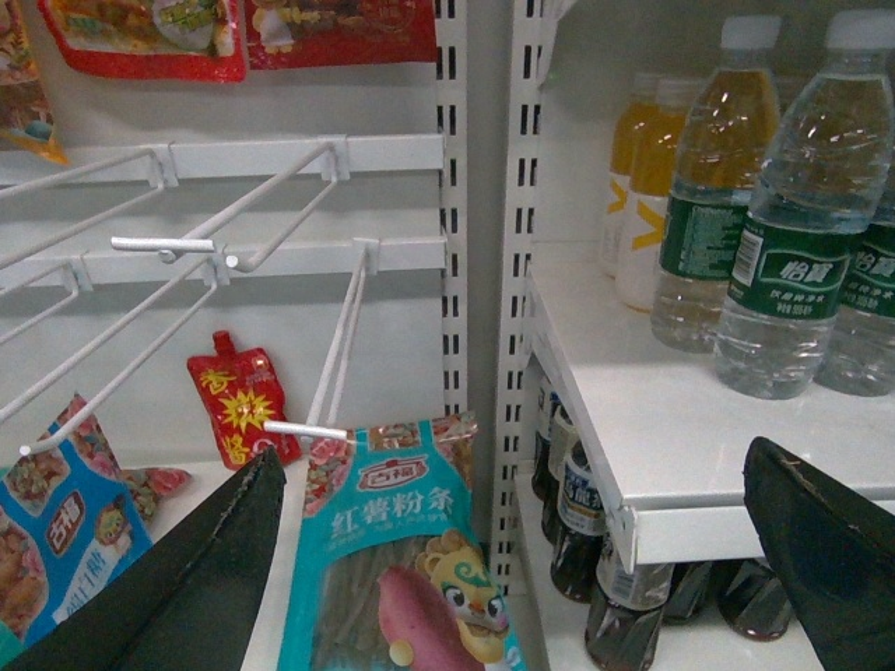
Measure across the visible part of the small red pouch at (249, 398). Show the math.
Physical span ≈ 8.7 cm
Edges: (209, 414), (280, 387)
Apparent span = sqrt((280 - 209)^2 + (414 - 387)^2) = 76 px
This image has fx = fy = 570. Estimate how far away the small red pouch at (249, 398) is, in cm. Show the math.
Depth = focal length * physical span / apparent span = 570 * 8.7 / 76 = 65.2 cm
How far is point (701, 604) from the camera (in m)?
0.55
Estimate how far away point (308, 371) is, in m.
0.64
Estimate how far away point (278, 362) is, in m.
0.63
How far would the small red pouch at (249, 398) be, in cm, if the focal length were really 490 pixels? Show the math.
Depth = focal length * physical span / apparent span = 490 * 8.7 / 76 = 56.1 cm
